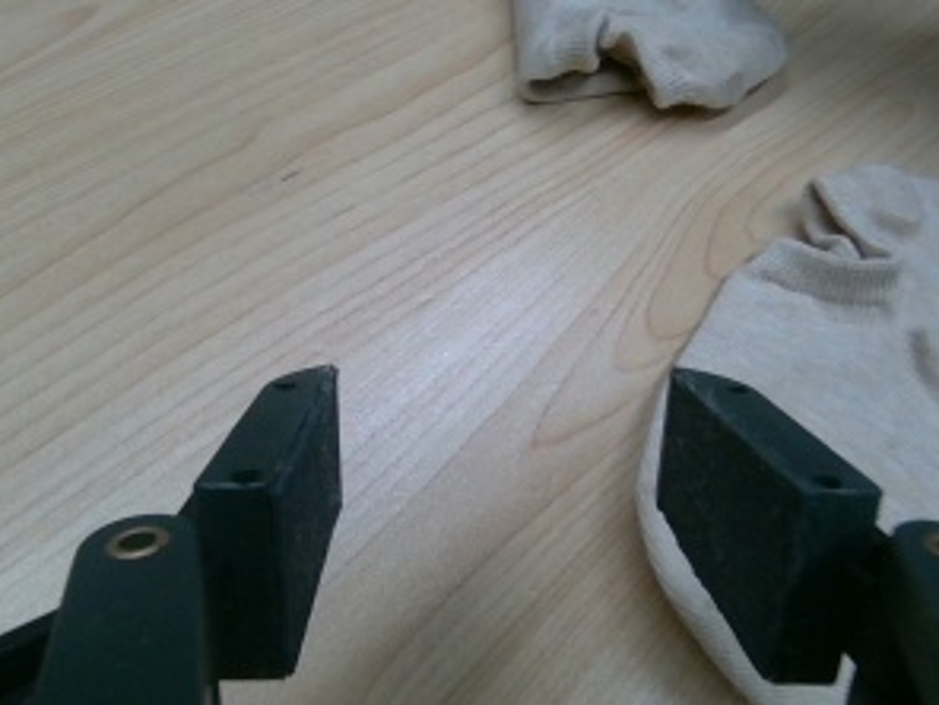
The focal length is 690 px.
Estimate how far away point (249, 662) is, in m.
0.074
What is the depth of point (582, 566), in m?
0.143
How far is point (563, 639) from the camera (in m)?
0.134
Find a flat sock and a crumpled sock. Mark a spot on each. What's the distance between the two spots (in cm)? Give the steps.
Flat sock: at (908, 354), depth: about 17.1 cm
Crumpled sock: at (651, 42), depth: about 22.4 cm
Offset in the image plane: about 11.4 cm
Depth offset = 22.4 - 17.1 = 5.3 cm
Total distance = sqrt(offset in the image plane^2 + depth offset^2) = sqrt(11.4^2 + 5.3^2) = 12.6 cm
